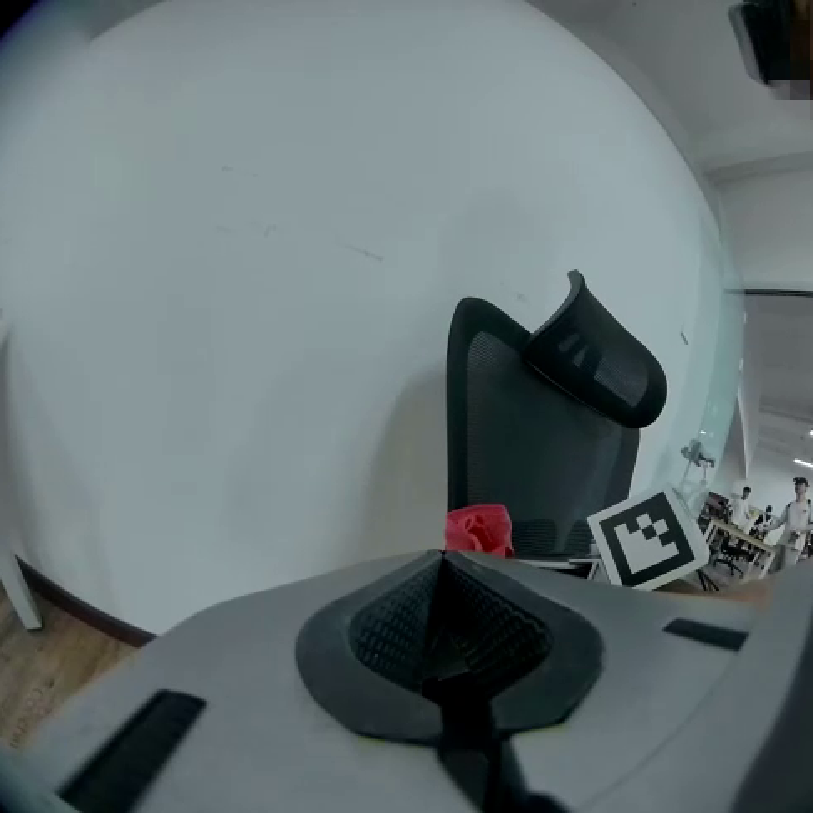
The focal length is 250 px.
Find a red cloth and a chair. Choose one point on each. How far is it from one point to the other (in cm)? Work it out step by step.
Red cloth: at (480, 529), depth ≈ 24.5 cm
Chair: at (549, 435), depth ≈ 37.8 cm
Difference in the image plane ≈ 15.9 cm
Depth difference = 37.8 - 24.5 = 13.3 cm
Straight-line distance = √(difference in the image plane² + depth difference²) = √(15.9² + 13.3²) = 20.7 cm
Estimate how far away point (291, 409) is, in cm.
33.0
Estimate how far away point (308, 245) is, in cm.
28.8
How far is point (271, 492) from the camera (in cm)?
33.9
